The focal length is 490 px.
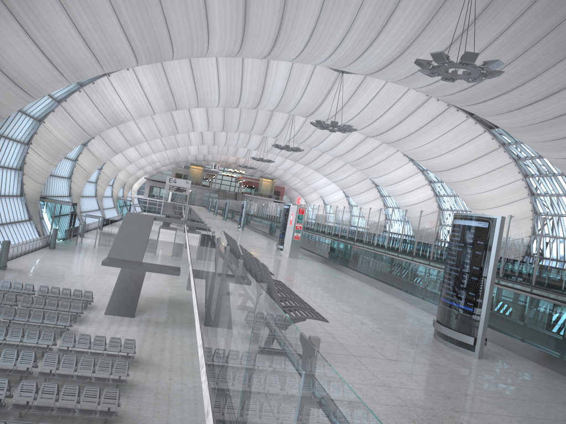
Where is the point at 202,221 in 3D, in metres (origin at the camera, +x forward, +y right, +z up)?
(9.43, -1.56, -0.19)

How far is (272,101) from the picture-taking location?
46911 millimetres

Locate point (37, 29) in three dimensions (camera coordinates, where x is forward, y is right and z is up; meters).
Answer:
(23.47, -11.74, 8.75)

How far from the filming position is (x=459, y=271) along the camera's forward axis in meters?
6.80

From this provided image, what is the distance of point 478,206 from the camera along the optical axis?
53.4 meters

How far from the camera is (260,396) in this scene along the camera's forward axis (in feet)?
6.69

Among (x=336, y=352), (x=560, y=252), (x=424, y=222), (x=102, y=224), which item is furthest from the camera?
(x=102, y=224)

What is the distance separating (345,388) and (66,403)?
46.4 ft

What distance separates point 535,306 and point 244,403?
6074 millimetres

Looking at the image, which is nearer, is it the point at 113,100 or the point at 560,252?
the point at 560,252

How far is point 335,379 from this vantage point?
4.06 ft

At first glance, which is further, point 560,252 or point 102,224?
point 102,224

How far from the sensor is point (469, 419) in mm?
4079

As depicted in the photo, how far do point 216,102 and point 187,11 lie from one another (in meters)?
22.1

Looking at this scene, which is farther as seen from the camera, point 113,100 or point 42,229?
point 42,229

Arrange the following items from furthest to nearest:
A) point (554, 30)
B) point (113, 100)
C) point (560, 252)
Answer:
1. point (113, 100)
2. point (554, 30)
3. point (560, 252)

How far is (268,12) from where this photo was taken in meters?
26.0

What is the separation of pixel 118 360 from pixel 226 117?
49.0m

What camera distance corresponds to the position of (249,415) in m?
2.19

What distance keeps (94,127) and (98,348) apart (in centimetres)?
3103

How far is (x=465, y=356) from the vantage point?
6359mm

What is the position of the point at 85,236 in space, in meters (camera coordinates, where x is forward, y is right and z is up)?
(57.75, -23.22, -2.90)

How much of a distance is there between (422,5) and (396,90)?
59.3 ft
